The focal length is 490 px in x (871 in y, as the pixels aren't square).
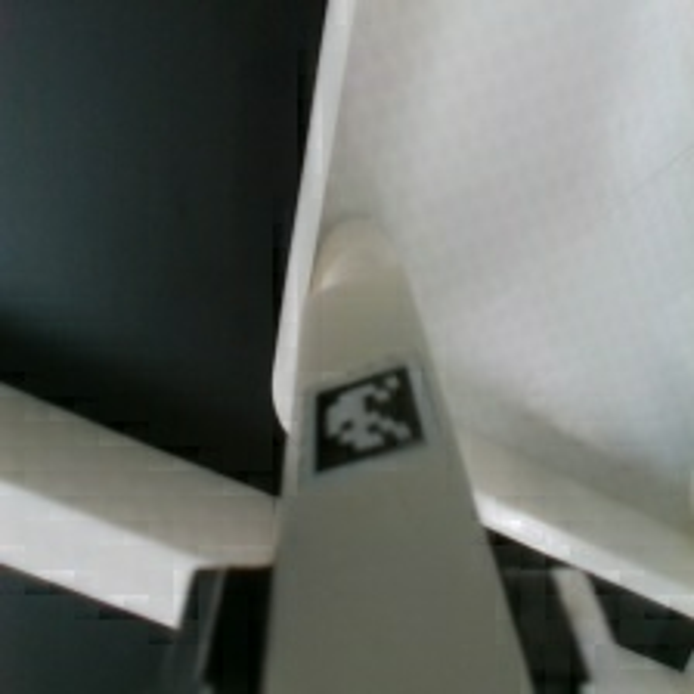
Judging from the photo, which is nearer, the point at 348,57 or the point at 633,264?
the point at 348,57

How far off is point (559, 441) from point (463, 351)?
1.85 inches

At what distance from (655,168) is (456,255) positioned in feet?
0.230

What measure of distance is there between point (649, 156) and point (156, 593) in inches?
7.63

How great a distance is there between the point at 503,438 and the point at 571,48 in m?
0.085

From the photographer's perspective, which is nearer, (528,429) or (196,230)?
(196,230)

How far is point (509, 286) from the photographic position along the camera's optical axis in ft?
0.594

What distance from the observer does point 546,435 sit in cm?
19.7

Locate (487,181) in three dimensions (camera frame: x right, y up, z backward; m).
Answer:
(0.047, 0.031, -0.171)

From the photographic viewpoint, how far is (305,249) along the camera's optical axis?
0.147 meters

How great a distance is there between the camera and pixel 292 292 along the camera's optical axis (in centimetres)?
15.1

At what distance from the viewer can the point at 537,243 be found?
0.581ft

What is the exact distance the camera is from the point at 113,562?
17.2 centimetres

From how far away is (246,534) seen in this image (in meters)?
0.189

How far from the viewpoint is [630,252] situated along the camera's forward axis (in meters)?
0.179

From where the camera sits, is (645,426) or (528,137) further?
(645,426)

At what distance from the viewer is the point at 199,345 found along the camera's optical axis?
0.185 metres

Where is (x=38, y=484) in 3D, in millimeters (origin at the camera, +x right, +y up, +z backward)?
(-108, -28, -169)

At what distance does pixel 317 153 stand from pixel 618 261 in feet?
0.378

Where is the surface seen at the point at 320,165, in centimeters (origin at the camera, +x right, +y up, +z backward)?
(-0.9, 2.9, -14.1)

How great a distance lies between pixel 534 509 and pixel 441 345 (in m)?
0.048
